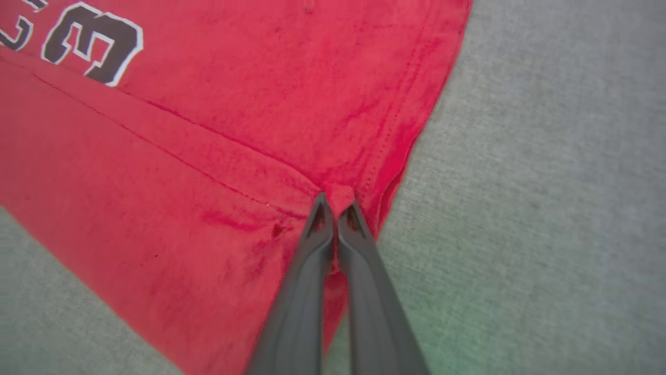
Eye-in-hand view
**As seen in the photo, which lies farther from the camera: the point at (535,187) or the point at (351,16)?**
point at (351,16)

**What's the distance to the garment at (234,130) from the camera position in mm? Just the number.**
114

**Could you estimate how far the point at (426,134) is from the camera in mm? Just the number.**
107

**Can you tell how far the point at (216,311) is from the camera in mm? Just the number.**
95

**Which is closer to the camera if you compare the point at (90,62) and the point at (390,229)?**
point at (390,229)

**Depth estimate for the point at (125,57), please. I need it in mm. Just the number.**
127

**Let me check the distance from the point at (426,134) to the garment at (234,130). I need it in mm. Just the number.**
84

**Estimate the real-world distance between the point at (351,16) and the point at (390,229). I need it in mm. Just the number.**
103

